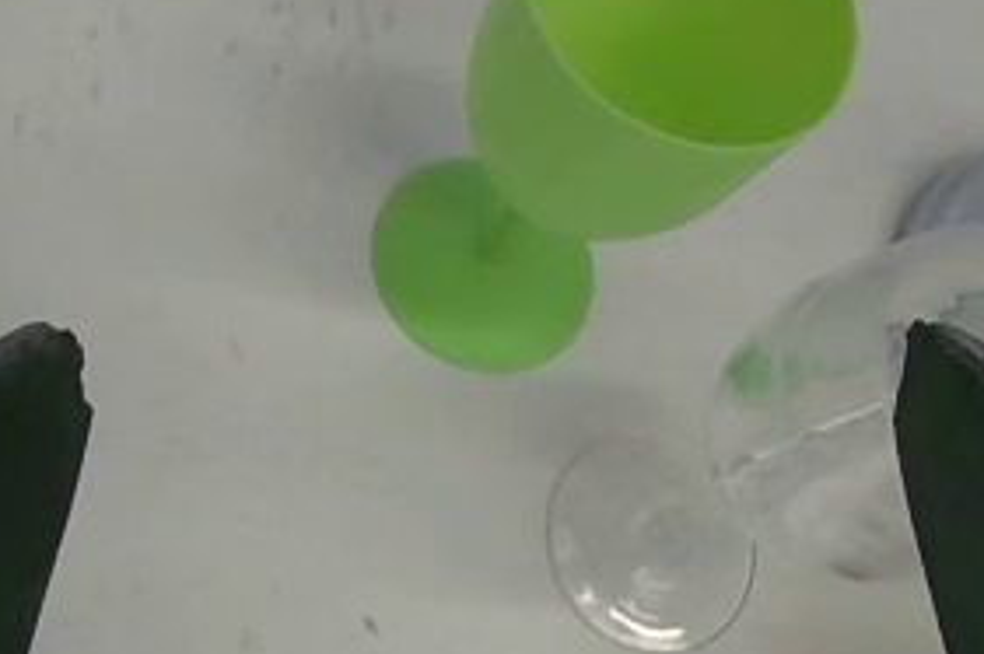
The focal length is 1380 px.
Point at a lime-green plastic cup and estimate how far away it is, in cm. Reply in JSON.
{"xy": [667, 36], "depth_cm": 37.0}
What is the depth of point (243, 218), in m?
0.431
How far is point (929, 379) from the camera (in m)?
0.138
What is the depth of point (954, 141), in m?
0.537
